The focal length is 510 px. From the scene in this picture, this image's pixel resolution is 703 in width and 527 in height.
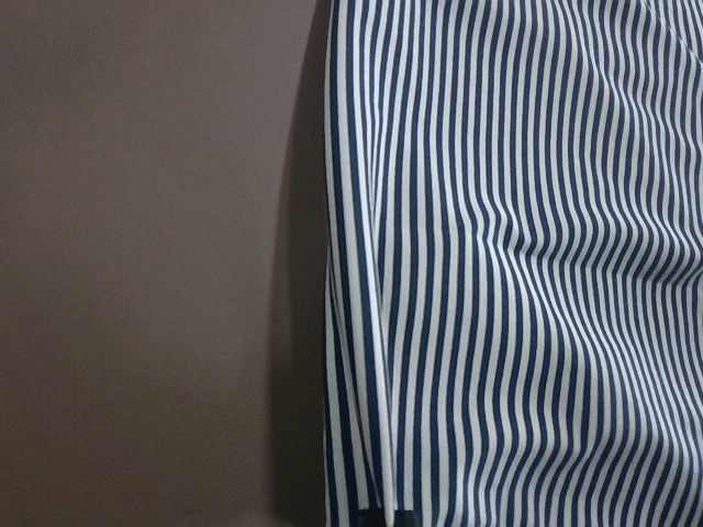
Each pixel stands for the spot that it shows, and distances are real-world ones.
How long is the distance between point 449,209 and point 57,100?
14.3cm

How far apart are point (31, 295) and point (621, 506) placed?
228mm

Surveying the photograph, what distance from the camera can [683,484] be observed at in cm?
20.9

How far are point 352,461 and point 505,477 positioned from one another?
0.223ft

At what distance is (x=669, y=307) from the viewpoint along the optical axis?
235 millimetres

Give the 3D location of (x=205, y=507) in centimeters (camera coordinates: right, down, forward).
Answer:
(-4.7, 7.7, 16.3)

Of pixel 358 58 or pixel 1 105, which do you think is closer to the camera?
pixel 1 105

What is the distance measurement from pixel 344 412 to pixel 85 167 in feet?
0.38

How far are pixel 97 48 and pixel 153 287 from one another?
87mm

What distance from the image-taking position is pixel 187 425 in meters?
0.17

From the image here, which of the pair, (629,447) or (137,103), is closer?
(137,103)

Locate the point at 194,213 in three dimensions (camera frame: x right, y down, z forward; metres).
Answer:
(-0.055, -0.019, 0.179)

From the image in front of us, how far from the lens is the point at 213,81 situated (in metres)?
0.19

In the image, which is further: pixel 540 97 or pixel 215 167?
pixel 540 97

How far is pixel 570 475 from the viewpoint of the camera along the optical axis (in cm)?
19.7

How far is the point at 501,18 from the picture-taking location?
0.755 feet

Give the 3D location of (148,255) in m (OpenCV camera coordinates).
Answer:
(-0.068, -0.004, 0.171)

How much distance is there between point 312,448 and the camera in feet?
0.58

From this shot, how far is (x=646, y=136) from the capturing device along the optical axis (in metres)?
0.24

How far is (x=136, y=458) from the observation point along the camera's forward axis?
0.520 ft

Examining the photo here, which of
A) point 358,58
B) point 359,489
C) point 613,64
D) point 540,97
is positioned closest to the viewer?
point 359,489

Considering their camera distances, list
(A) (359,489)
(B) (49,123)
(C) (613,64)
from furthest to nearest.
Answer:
(C) (613,64) → (B) (49,123) → (A) (359,489)

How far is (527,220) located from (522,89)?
62mm
